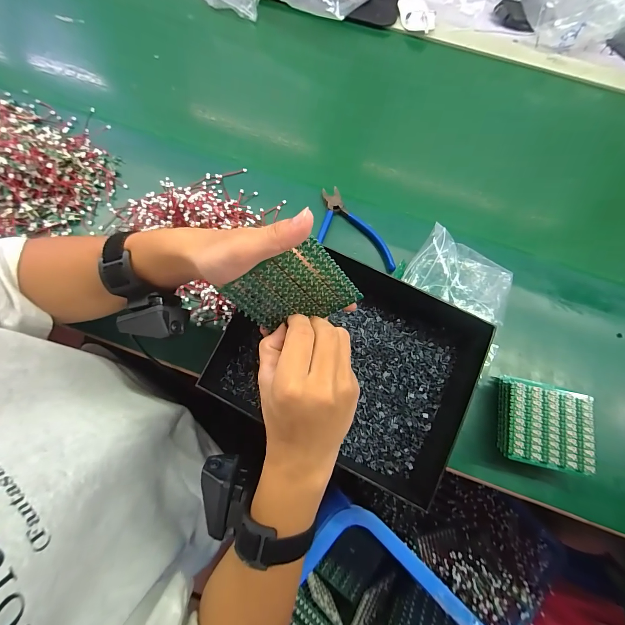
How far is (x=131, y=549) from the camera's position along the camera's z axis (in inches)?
10.44

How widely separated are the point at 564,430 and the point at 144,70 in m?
0.900

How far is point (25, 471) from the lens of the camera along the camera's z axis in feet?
0.635

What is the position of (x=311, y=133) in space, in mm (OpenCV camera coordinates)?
(-3, -400, 697)

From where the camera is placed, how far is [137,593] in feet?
0.812

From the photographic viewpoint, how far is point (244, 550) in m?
0.237

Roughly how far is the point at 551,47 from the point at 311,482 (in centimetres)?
84.8

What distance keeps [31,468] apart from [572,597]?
126.4 cm

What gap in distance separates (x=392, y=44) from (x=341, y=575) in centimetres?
92.1

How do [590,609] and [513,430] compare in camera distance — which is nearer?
[513,430]

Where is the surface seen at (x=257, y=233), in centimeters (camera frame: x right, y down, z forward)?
(-3.7, -5.4, 21.1)

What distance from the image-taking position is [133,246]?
260 mm

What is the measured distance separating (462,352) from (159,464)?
0.362m

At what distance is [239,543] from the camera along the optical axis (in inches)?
9.48

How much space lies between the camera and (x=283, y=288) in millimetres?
249

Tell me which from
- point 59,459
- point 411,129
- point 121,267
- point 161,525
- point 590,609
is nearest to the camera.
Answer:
point 59,459

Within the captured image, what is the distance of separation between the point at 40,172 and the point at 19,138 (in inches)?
2.14

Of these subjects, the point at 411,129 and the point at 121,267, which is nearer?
the point at 121,267

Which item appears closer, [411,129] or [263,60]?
[263,60]

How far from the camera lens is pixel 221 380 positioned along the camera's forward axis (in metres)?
0.345

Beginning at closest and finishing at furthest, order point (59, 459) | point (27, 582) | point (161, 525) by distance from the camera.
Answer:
point (27, 582) < point (59, 459) < point (161, 525)

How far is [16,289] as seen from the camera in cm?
27.6

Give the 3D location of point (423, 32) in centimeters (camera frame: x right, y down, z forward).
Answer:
(20.4, -51.7, 57.7)
